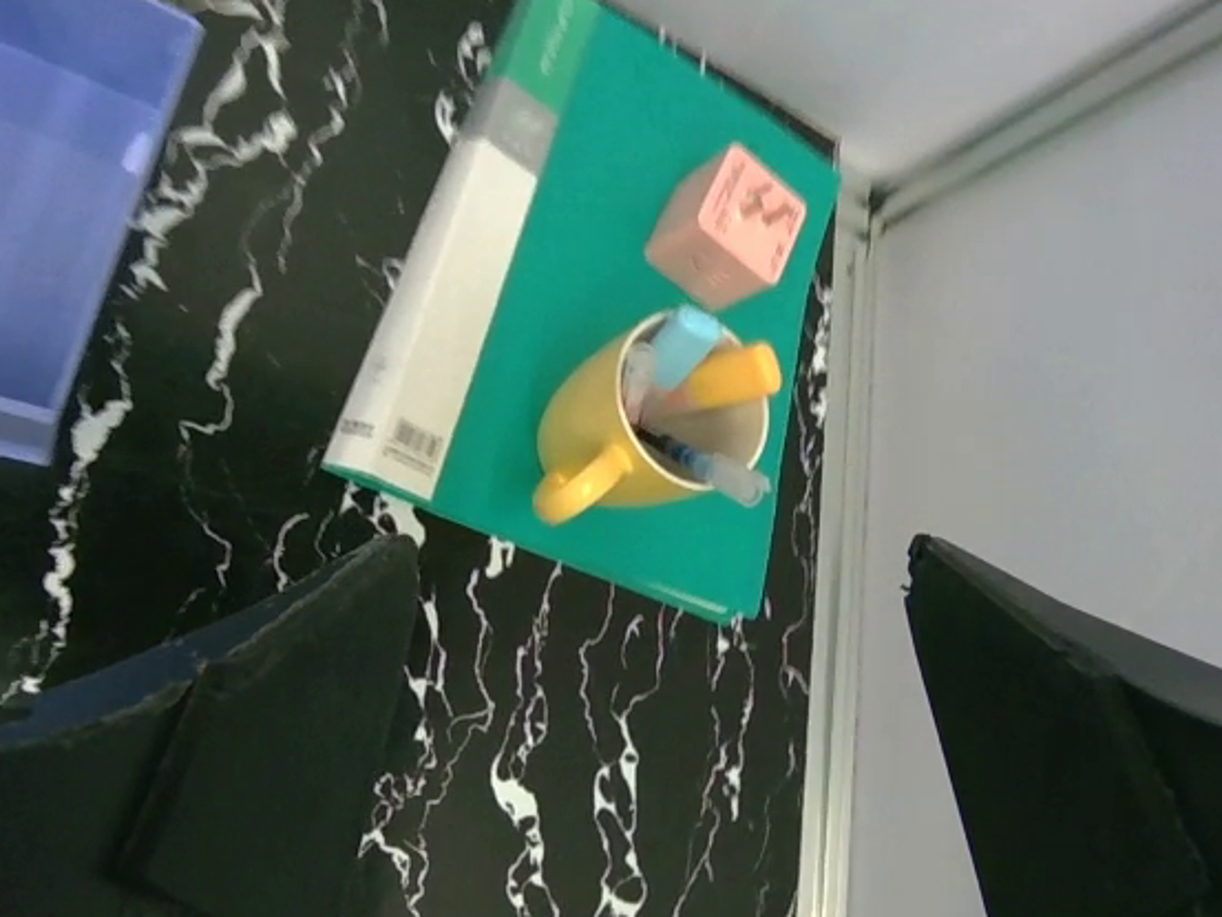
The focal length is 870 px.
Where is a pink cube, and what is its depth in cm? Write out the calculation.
Location: (728, 230)
Opposite edges: (681, 286), (776, 179)
Apparent span = √((776 - 681)² + (286 - 179)²) = 143 px
Actual span ≈ 8.1 cm
Distance from the camera = focal length · actual span / apparent span = 870 · 8.1 / 143 = 49.3 cm
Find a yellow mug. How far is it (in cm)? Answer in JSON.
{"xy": [595, 458], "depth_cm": 35.8}
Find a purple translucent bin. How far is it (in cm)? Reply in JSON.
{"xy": [69, 65], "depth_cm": 35.6}
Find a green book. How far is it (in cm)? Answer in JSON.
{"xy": [595, 116], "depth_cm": 49.7}
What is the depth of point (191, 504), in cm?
35.5
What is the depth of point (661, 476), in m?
0.362
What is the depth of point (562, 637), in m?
0.433
